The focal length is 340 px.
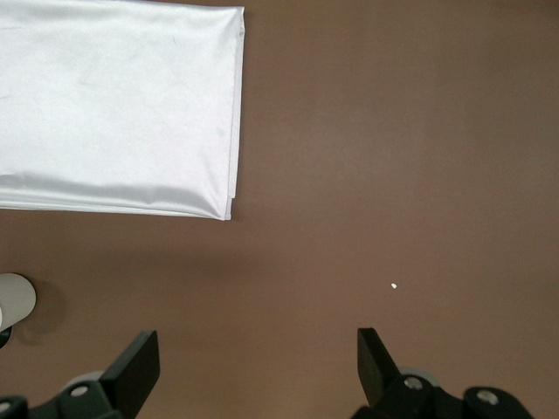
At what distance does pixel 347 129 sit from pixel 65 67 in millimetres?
485

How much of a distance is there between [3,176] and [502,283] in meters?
0.895

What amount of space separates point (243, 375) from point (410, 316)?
12.75 inches

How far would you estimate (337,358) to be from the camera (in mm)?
615

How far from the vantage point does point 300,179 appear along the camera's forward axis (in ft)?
1.924

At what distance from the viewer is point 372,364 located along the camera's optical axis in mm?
123

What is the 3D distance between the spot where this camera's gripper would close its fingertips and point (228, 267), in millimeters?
442

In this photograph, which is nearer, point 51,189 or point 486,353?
point 51,189

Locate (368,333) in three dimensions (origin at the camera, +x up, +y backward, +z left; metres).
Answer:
(-0.053, -0.145, -0.037)

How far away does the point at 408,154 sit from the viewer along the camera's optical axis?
1.925 feet

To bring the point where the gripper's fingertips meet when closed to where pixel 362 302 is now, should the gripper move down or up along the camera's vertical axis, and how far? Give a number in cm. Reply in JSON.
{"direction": "down", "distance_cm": 10.5}

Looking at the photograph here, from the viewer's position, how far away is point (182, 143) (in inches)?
22.50

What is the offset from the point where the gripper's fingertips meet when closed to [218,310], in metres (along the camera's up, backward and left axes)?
(-0.118, -0.438, 0.101)

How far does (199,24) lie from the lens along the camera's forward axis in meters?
0.554

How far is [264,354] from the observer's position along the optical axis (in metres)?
0.611

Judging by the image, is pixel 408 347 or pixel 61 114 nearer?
pixel 61 114

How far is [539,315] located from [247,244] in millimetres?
552

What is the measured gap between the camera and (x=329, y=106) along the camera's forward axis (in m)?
0.577

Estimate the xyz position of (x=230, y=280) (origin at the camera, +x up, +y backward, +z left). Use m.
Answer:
(-0.123, -0.598, 0.091)

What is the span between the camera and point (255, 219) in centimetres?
59.0

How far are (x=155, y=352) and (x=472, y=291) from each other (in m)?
0.621

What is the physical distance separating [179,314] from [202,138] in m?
0.313

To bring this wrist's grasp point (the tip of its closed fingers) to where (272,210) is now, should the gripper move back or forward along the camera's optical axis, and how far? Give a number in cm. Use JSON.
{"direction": "forward", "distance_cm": 42.6}

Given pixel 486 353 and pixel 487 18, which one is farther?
pixel 486 353

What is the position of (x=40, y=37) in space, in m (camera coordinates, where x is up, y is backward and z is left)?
(0.287, -0.554, 0.398)
